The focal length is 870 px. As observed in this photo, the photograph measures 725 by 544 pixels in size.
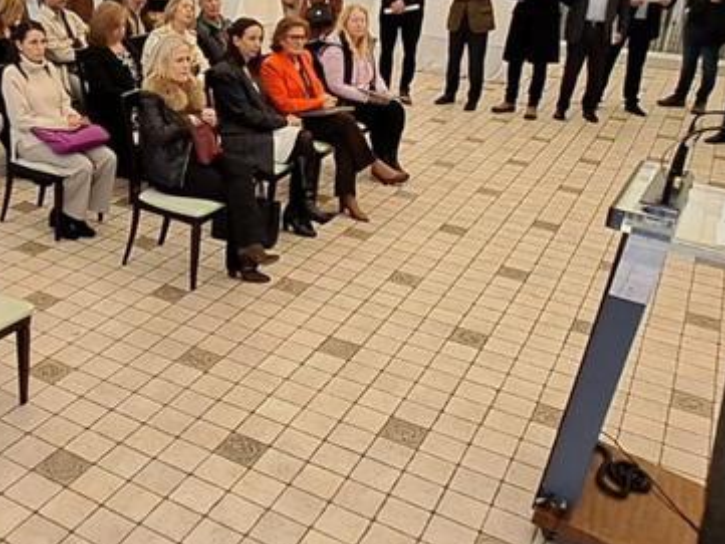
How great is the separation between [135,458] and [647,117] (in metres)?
6.99

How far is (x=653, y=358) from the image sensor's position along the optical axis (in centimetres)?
424

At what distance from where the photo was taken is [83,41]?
18.5 ft

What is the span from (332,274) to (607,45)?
14.9ft

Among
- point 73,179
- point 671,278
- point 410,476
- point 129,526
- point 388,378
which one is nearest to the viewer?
point 129,526

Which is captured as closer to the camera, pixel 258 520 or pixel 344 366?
pixel 258 520

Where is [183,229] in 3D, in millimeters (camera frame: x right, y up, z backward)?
(-1020, 237, -4867)

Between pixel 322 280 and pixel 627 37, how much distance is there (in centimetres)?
528

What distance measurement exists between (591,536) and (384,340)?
139cm

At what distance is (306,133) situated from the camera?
499 cm

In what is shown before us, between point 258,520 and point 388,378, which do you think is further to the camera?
point 388,378

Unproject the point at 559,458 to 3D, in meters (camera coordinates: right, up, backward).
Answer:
(0.55, -0.54, -2.79)

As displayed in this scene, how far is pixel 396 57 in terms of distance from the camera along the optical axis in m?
10.2

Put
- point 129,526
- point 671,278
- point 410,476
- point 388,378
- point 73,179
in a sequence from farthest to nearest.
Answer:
point 671,278 > point 73,179 > point 388,378 > point 410,476 > point 129,526

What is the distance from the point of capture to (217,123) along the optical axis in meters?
4.38

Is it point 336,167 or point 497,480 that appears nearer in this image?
point 497,480

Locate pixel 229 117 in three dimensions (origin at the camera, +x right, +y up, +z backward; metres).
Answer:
(-0.68, 0.79, -4.37)

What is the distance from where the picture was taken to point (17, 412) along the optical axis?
3.02m

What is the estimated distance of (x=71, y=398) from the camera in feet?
10.4

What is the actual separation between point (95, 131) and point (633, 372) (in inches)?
111

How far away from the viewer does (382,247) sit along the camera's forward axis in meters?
5.03

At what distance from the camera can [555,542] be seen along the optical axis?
292 centimetres

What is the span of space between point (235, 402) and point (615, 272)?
4.87 feet
